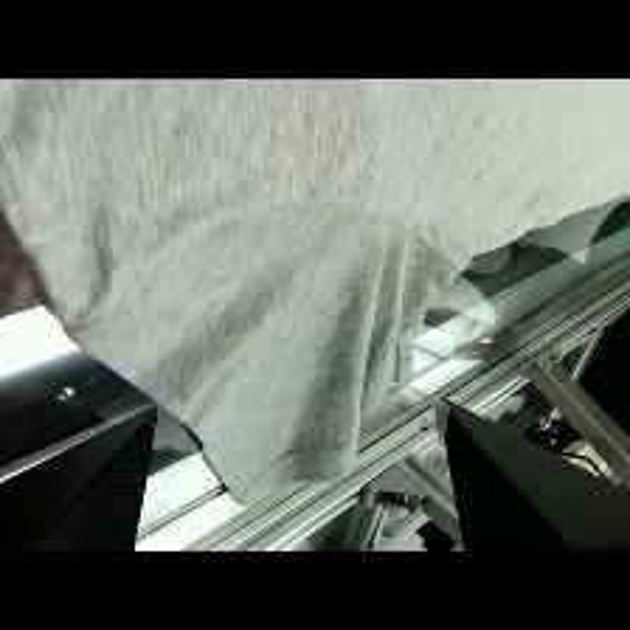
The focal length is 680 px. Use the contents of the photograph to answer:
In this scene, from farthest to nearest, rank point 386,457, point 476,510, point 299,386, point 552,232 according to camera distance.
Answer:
point 552,232 > point 299,386 > point 386,457 > point 476,510

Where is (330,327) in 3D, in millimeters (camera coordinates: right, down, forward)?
(17, 1, 309)

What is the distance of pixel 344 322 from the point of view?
311 millimetres

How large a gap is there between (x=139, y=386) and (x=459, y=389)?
319 mm

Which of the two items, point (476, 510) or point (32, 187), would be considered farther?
point (32, 187)

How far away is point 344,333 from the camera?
12.37 inches

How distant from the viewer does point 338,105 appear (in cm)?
24.2

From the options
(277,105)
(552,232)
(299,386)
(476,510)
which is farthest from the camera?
(552,232)

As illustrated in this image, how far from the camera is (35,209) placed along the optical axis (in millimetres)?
183

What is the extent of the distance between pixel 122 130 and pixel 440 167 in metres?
0.17

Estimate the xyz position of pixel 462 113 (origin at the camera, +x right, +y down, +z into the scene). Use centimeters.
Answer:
(7.5, -9.4, 30.0)

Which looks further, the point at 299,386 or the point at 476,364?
the point at 476,364

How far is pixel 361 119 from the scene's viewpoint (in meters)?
0.26

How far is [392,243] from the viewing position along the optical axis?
1.008 feet

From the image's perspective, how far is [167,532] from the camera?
0.33m

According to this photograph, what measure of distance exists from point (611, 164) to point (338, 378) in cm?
26.7

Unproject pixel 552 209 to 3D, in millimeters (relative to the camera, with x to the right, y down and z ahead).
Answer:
(162, -73, 422)

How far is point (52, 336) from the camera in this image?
8.48 inches

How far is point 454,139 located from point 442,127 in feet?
0.04

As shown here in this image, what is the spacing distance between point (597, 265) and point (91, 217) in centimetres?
50.0

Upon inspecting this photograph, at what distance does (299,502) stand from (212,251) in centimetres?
22.1

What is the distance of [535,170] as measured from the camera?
378 millimetres
